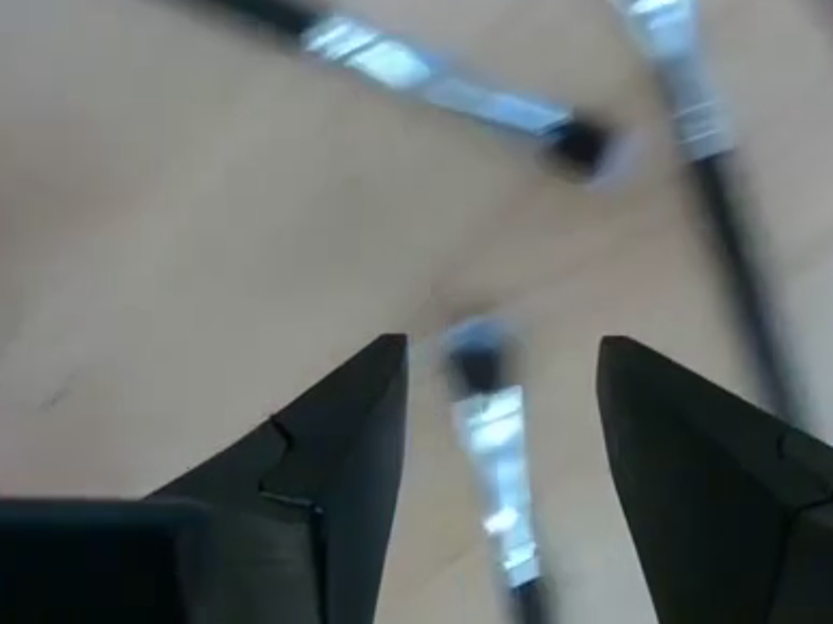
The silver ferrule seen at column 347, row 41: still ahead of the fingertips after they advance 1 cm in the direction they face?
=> Yep.
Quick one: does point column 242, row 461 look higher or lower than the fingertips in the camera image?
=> Lower.
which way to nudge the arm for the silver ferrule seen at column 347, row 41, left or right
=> Left.
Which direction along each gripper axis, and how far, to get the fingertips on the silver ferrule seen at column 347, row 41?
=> 2.5 cm left, 4.7 cm up, 2.5 cm forward.
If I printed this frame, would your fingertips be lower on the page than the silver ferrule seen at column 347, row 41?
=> Yep.
